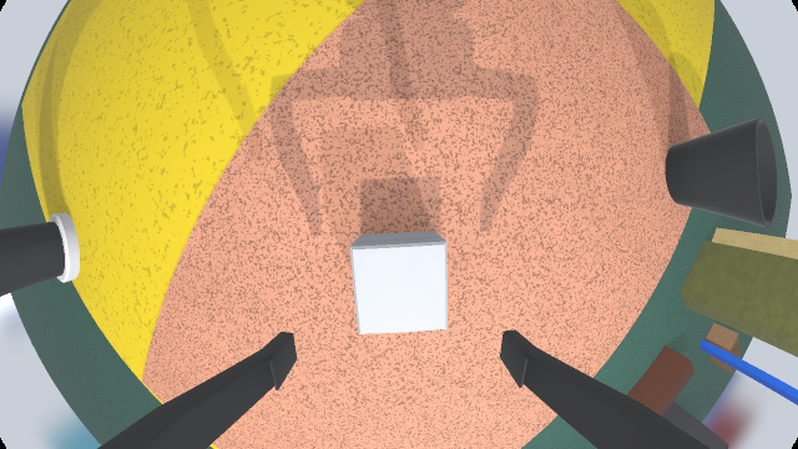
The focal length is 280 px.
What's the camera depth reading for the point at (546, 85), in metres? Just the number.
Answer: 0.179
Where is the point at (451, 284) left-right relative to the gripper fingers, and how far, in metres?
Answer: right 0.038
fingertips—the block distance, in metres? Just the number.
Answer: 0.035
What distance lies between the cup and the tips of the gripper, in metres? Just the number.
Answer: 0.279
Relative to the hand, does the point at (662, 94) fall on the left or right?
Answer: right
